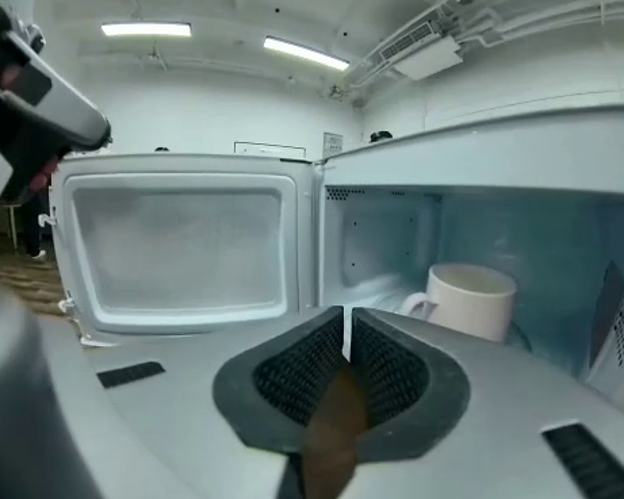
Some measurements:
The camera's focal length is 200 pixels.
1. What is the true 3D distance from pixel (341, 88) to pixel (413, 114)? Use inches.
62.7 inches
2. Which is nearest the camera out of pixel (263, 43) and pixel (341, 88)?
Pixel (263, 43), it seems.
3. Depth to pixel (282, 272), please. Use inches.
10.6 inches or so.
